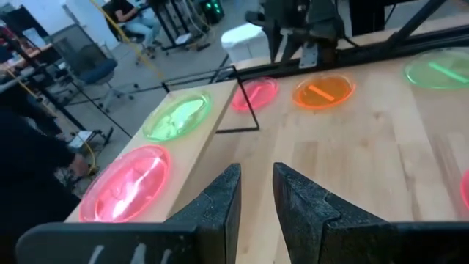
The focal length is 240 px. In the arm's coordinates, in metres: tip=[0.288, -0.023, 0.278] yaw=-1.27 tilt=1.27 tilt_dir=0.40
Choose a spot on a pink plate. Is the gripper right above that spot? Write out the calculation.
Pink plate: pixel (122, 191)
Going straight down, the gripper lands: below the image
Error right in the image: about -0.250 m
Error up in the image: about 0.163 m
Image right, in the arm's axes = (cos(yaw), sin(yaw)) = (cos(-1.27), sin(-1.27)) = (0.296, -0.955)
Image up, in the arm's axes = (-sin(yaw), cos(yaw)) = (0.955, 0.296)
Move = error right * image right + error up * image up = -0.250 * (0.296, -0.955) + 0.163 * (0.955, 0.296) = (0.082, 0.287) m
Goal = tip + move = (0.288, -0.023) + (0.082, 0.287) = (0.370, 0.264) m
Length of the move = sqrt(0.082^2 + 0.287^2) = 0.298 m
Lined up (within 0.02 m)? 0.298 >= 0.02, so no
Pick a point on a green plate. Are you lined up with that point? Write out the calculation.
Green plate: pixel (174, 119)
Going straight down, the gripper lands: below the image
Error right in the image: about -0.187 m
Error up in the image: about 0.316 m
Image right, in the arm's axes = (cos(yaw), sin(yaw)) = (cos(-1.27), sin(-1.27)) = (0.296, -0.955)
Image up, in the arm's axes = (-sin(yaw), cos(yaw)) = (0.955, 0.296)
Move = error right * image right + error up * image up = -0.187 * (0.296, -0.955) + 0.316 * (0.955, 0.296) = (0.246, 0.272) m
Goal = tip + move = (0.288, -0.023) + (0.246, 0.272) = (0.534, 0.249) m
Length of the move = sqrt(0.246^2 + 0.272^2) = 0.367 m
Lined up (within 0.02 m)? 0.367 >= 0.02, so no
